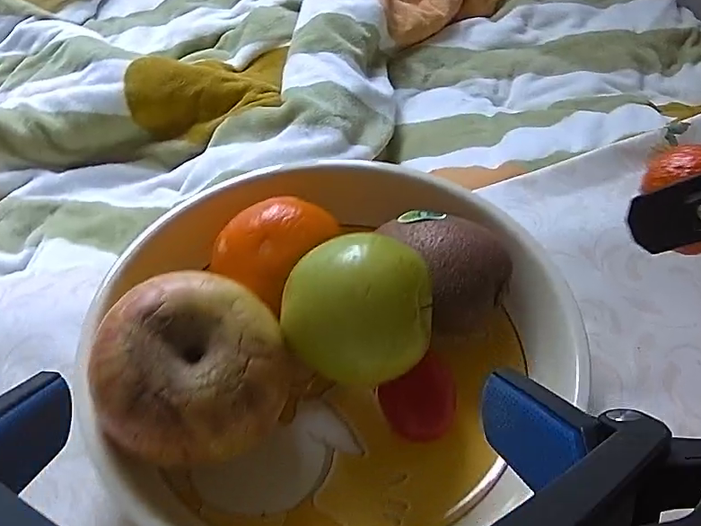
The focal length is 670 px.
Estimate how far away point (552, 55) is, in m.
0.723
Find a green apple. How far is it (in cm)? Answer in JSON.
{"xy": [357, 309], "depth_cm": 21.4}
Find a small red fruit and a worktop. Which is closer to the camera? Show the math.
Small red fruit: at (420, 396), depth ≈ 23.1 cm
Worktop: at (680, 345), depth ≈ 25.9 cm
Comparison: 23.1 < 25.9
Answer: small red fruit
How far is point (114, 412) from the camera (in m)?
0.205
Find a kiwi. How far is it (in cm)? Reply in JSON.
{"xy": [456, 259], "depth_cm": 25.2}
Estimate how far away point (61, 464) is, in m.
0.250
